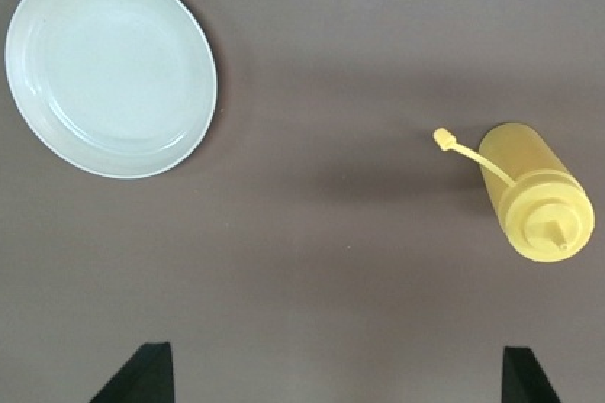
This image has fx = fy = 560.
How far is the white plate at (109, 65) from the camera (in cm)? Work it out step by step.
Physical size: about 19.8 cm
Opposite edges: (6, 71), (215, 71)
Apparent size = 215 - 6 = 209 px
Depth = focal length * physical size / apparent size = 560 * 19.8 / 209 = 53.1 cm
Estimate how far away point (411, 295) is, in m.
0.596
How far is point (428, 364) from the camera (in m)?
0.622
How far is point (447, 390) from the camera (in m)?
0.631
